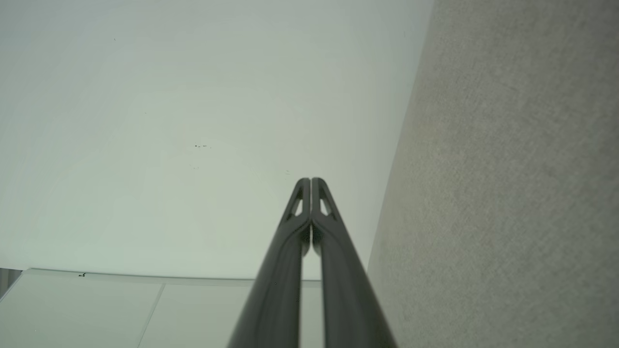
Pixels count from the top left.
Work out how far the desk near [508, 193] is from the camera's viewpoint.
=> It's roughly 16.5cm from the lens.
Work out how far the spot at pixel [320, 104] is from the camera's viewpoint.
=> It's roughly 59.9cm from the lens.
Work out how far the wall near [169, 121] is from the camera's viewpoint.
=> It's roughly 65.2cm from the lens.
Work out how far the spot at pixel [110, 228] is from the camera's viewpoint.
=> It's roughly 94.2cm from the lens.
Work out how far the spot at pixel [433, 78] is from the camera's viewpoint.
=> It's roughly 27.6cm from the lens.
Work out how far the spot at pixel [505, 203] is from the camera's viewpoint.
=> It's roughly 16.8cm from the lens.
